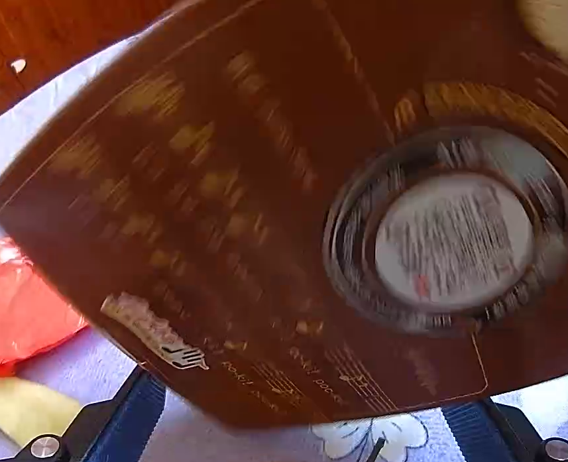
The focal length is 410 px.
Between the spot at (63, 461) and the spot at (173, 457), the lens is nearest to the spot at (63, 461).
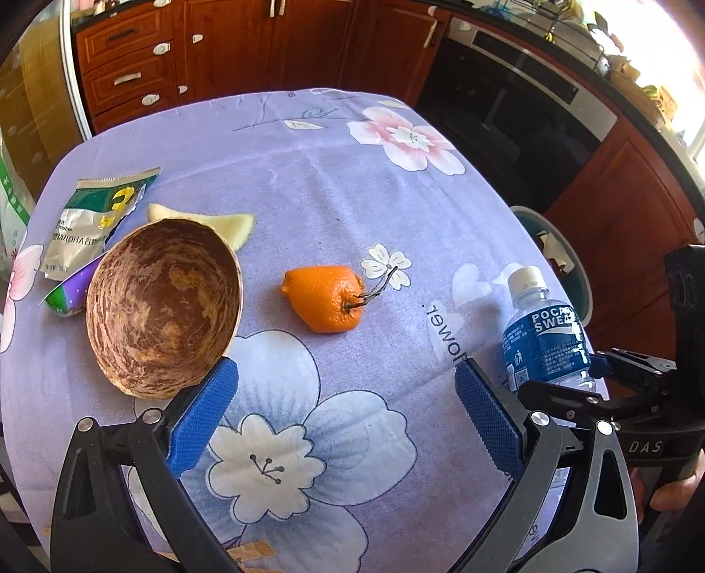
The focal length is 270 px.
Between the spot at (230, 217) and the spot at (482, 95), the lens is nearest to the spot at (230, 217).
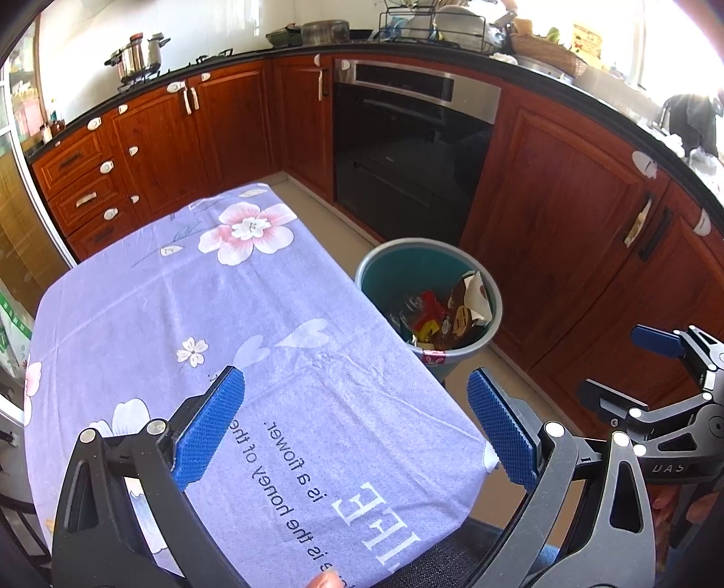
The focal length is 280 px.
Between the spot at (396, 301) and the spot at (378, 267), the lens is nearest to the spot at (378, 267).
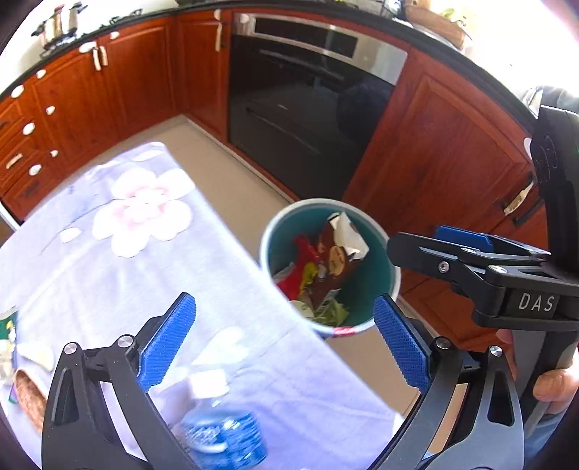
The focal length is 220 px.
Between the spot at (347, 396) and the spot at (301, 161), the lens is nearest to the spot at (347, 396).
